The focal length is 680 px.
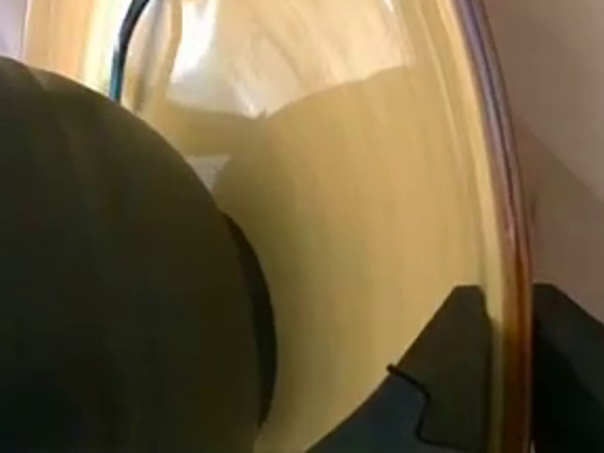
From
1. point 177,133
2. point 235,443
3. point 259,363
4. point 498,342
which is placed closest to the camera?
point 498,342

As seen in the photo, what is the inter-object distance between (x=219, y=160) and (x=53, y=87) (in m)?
0.049

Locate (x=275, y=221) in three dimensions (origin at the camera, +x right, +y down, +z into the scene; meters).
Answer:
(-0.006, -0.001, 0.171)

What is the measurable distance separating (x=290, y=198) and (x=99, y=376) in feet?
0.202

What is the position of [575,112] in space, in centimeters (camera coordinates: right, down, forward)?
(4.7, -2.0, 11.2)

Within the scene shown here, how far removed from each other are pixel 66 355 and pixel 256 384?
0.049 m

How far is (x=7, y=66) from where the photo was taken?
6.02 inches

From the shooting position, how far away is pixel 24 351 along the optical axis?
0.114 meters

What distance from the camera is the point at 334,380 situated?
154mm

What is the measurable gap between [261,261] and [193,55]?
64 millimetres

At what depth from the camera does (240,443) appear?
148 mm

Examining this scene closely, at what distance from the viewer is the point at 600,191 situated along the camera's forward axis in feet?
0.357

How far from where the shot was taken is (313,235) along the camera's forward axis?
15.8 centimetres

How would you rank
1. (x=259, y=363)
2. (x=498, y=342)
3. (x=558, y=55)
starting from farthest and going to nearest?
(x=259, y=363) > (x=558, y=55) > (x=498, y=342)

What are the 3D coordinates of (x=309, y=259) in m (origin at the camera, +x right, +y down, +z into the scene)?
(0.002, 0.007, 0.160)

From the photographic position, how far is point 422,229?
0.127 m

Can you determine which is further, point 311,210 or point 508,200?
point 311,210

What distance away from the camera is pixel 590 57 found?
0.108m

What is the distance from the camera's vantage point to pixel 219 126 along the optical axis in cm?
19.0

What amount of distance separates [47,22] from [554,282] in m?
0.216

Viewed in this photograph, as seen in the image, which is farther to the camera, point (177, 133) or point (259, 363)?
point (177, 133)

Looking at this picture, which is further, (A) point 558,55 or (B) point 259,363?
(B) point 259,363

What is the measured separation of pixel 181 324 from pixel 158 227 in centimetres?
2.0
